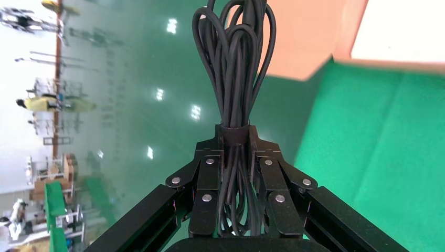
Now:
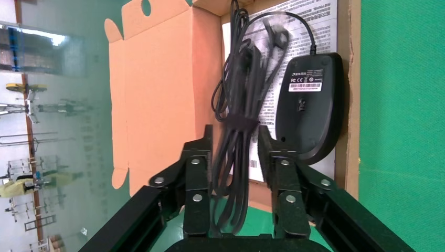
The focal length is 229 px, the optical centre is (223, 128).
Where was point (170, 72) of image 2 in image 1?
out of view
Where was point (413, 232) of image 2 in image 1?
out of view
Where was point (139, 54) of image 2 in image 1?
out of view
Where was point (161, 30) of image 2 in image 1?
out of view
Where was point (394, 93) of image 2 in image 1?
out of view
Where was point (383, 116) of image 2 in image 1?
out of view
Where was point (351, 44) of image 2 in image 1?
out of view
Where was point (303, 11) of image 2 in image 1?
out of view
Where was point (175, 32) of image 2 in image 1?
out of view
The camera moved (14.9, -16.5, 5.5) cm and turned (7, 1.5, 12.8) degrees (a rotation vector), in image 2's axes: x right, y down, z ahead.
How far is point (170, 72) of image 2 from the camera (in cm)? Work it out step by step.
Same point in image 1: out of view, so can't triangulate
Estimated depth ≈ 31.7 cm
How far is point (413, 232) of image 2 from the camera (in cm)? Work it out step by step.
Same point in image 1: out of view, so can't triangulate
Estimated depth ≈ 18.1 cm
